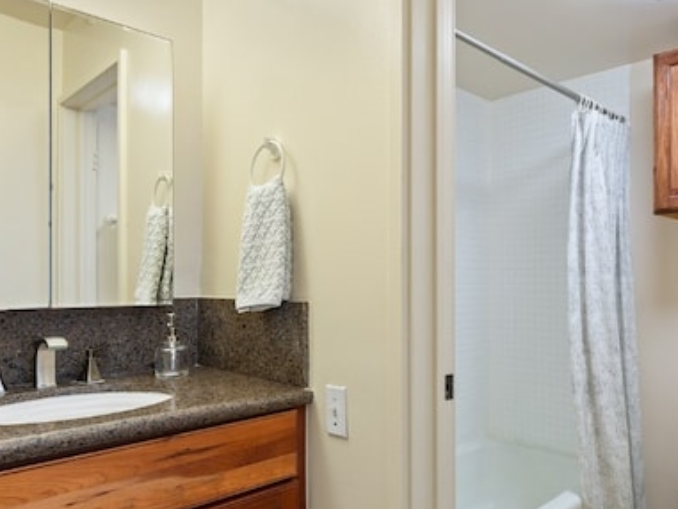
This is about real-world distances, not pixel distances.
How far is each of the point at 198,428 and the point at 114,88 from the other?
1.03 meters

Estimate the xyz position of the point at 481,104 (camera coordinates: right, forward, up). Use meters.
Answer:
(0.77, 2.86, 0.80)

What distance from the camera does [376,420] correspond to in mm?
1151

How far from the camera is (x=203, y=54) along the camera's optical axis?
1.80 metres

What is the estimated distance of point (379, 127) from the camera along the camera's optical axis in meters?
1.17

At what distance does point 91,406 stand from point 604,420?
5.98 ft

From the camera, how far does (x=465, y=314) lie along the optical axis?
267cm

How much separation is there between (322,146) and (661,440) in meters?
2.10

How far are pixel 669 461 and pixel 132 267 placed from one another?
92.3 inches

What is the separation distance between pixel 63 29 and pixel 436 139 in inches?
42.0

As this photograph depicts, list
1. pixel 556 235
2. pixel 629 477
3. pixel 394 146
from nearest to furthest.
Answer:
pixel 394 146
pixel 629 477
pixel 556 235

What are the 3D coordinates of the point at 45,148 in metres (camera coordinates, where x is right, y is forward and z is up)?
(-0.76, 1.52, 0.27)

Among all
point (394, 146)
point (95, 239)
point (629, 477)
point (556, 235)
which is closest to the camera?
point (394, 146)

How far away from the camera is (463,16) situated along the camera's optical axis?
2072 millimetres

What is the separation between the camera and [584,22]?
6.78 feet

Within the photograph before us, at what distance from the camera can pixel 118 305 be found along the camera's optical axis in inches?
62.3

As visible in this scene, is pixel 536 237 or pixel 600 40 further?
pixel 536 237

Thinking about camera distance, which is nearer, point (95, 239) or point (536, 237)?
point (95, 239)

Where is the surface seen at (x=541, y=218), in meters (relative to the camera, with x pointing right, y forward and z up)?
(1.02, 2.63, 0.18)

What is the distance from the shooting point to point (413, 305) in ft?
3.62

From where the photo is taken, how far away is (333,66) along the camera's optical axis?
4.24 feet
